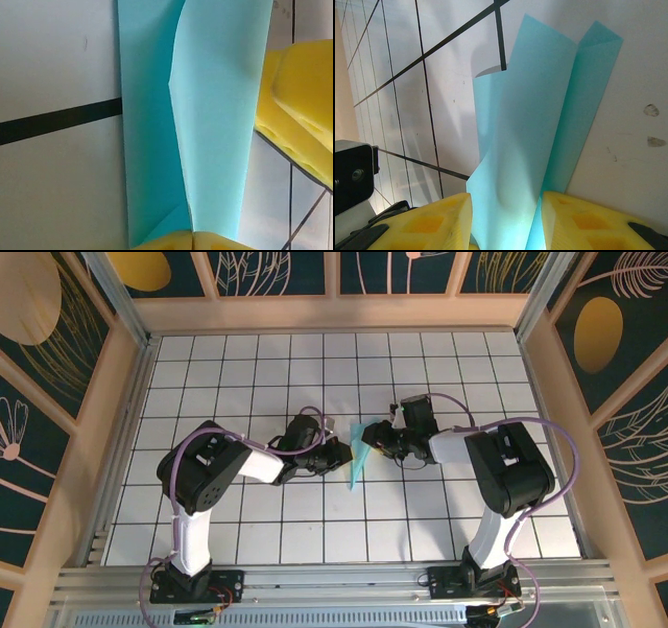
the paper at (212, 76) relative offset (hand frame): right: 0.6cm, up: 3.7cm and forward: 2.5cm
